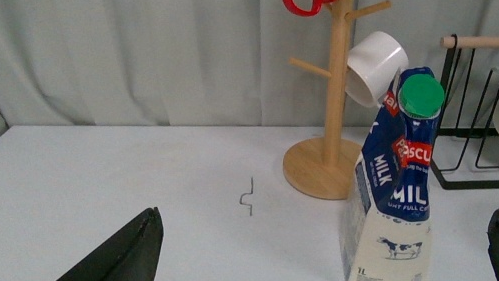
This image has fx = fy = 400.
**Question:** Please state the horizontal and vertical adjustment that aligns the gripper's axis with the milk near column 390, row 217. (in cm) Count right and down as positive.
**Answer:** (7.5, 14.3)

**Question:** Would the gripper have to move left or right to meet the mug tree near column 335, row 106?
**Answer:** right

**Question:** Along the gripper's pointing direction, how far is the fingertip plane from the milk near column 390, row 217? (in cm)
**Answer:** 15.3

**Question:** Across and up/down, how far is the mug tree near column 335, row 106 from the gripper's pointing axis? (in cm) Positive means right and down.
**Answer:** (5.6, 14.5)

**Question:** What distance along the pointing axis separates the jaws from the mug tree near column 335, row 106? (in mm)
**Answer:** 346

